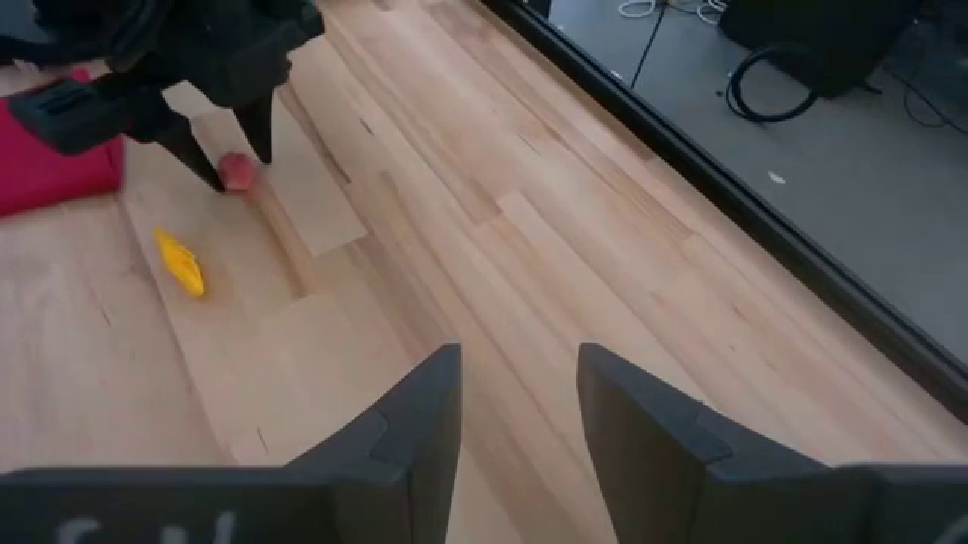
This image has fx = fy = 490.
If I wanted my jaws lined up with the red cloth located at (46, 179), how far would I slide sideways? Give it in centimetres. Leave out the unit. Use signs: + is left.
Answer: 31.2
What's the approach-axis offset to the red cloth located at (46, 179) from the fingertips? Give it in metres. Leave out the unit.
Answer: 0.241
